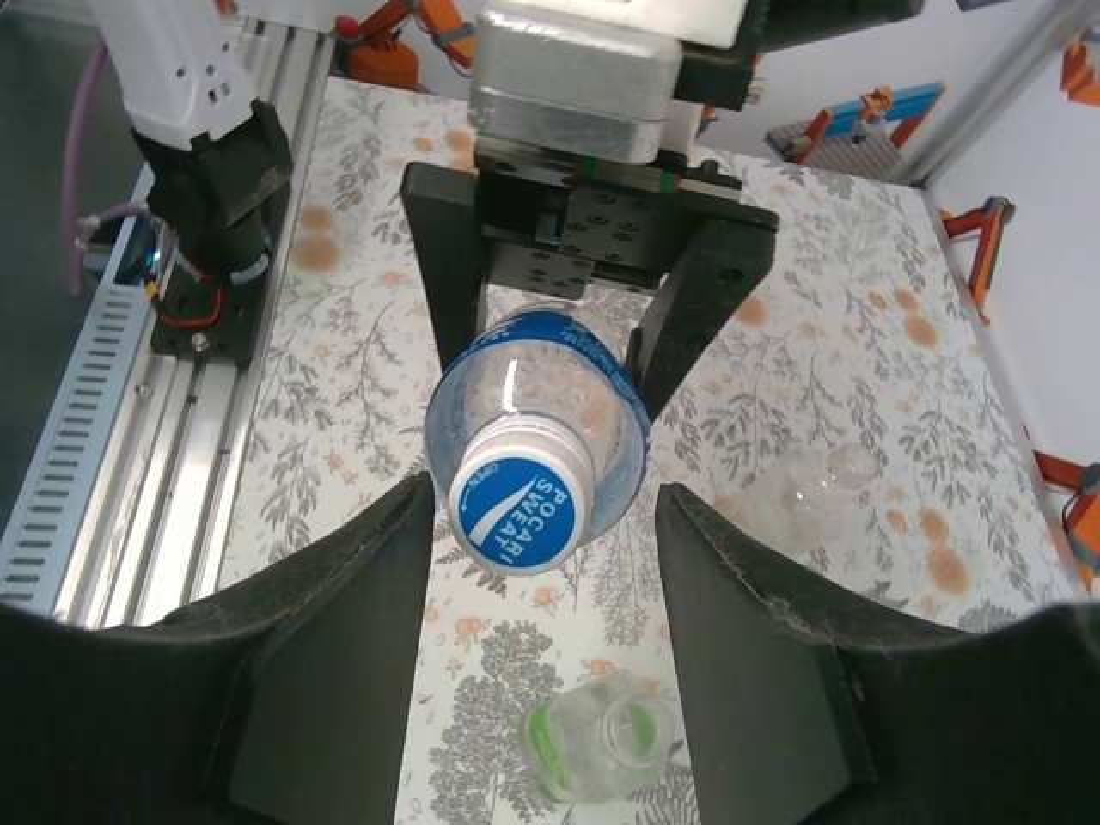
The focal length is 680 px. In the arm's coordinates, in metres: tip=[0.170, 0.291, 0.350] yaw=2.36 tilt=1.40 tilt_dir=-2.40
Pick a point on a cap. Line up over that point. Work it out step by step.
Cap: at (516, 499)
Spot straight below the gripper: (545, 496)
Error right in the picture ≈ -0.009 m
Error up in the picture ≈ -0.004 m
Picture right, in the arm's axes = (cos(yaw), sin(yaw)) = (cos(2.36), sin(2.36)) = (-0.710, 0.704)
Picture up, in the arm's axes = (-sin(yaw), cos(yaw)) = (-0.704, -0.710)
Move = error right · picture right + error up · picture up = -0.009 · (-0.710, 0.704) + (-0.004) · (-0.704, -0.710) = (0.009, -0.003) m
Target = tip + move = (0.170, 0.291) + (0.009, -0.003) = (0.179, 0.288) m
Length of the move = √(0.009² + (-0.003)²) = 0.009 m
Lined up to begin with (within 0.02 m)? 0.009 < 0.02, so yes
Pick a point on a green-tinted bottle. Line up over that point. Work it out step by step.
Green-tinted bottle: at (593, 739)
Spot straight below the gripper: (545, 496)
Error right in the picture ≈ 0.075 m
Error up in the picture ≈ -0.033 m
Picture right, in the arm's axes = (cos(yaw), sin(yaw)) = (cos(2.36), sin(2.36)) = (-0.710, 0.704)
Picture up, in the arm's axes = (-sin(yaw), cos(yaw)) = (-0.704, -0.710)
Move = error right · picture right + error up · picture up = 0.075 · (-0.710, 0.704) + (-0.033) · (-0.704, -0.710) = (-0.030, 0.076) m
Target = tip + move = (0.170, 0.291) + (-0.030, 0.076) = (0.140, 0.367) m
Length of the move = √((-0.030)² + 0.076²) = 0.082 m
Lined up to begin with (within 0.02 m)? 0.082 ≥ 0.02, so no
